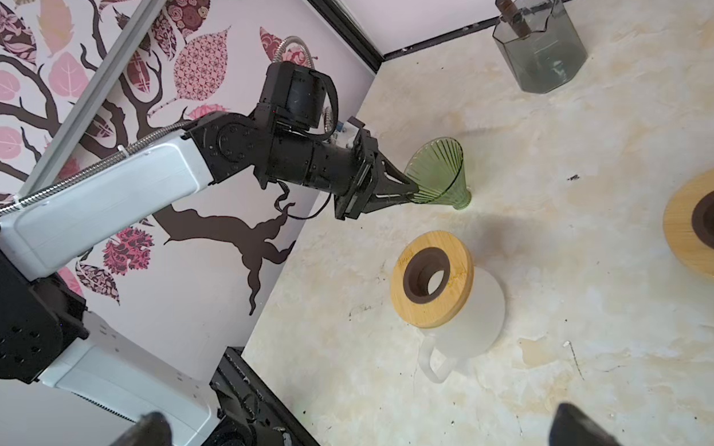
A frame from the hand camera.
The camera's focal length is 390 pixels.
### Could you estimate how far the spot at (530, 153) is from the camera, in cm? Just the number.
50.8

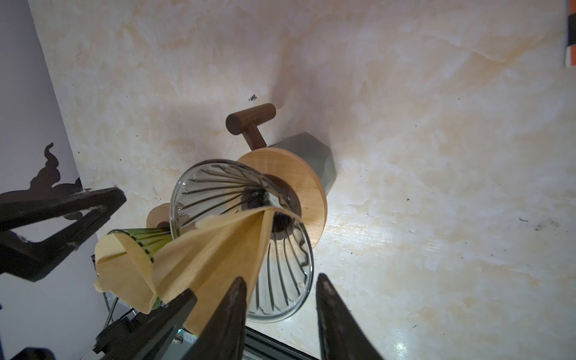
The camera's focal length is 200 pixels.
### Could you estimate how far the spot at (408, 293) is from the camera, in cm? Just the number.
26.1

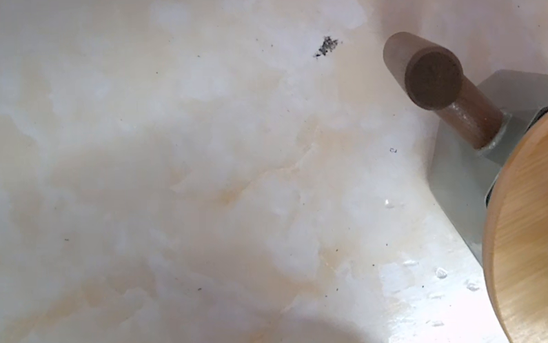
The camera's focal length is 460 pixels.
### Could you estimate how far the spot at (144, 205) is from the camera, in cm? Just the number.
25.8

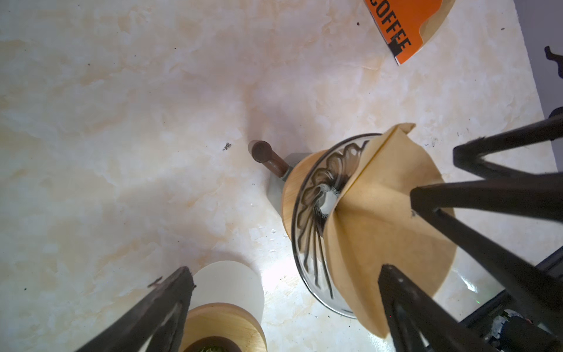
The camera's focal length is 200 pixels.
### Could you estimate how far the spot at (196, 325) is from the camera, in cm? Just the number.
16.7

